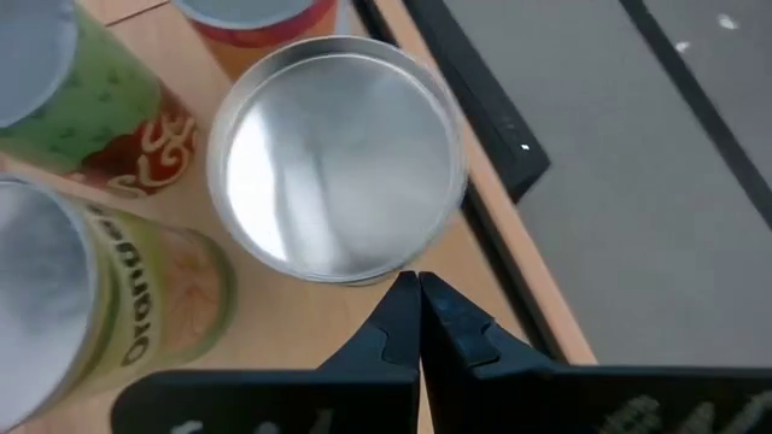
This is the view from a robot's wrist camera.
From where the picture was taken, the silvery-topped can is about four inches away.
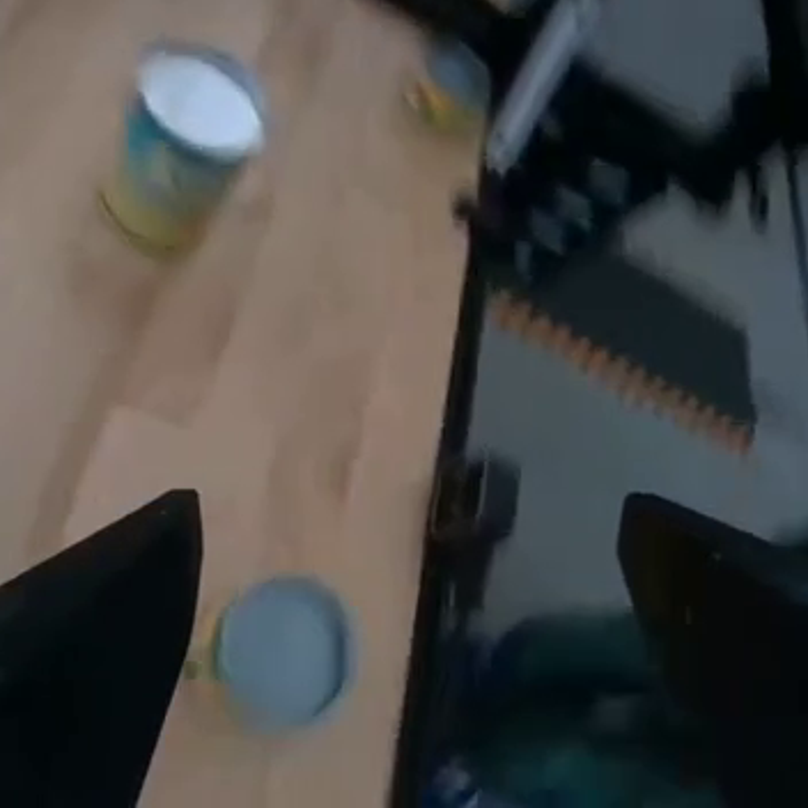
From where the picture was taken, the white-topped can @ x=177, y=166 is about fifteen inches away.
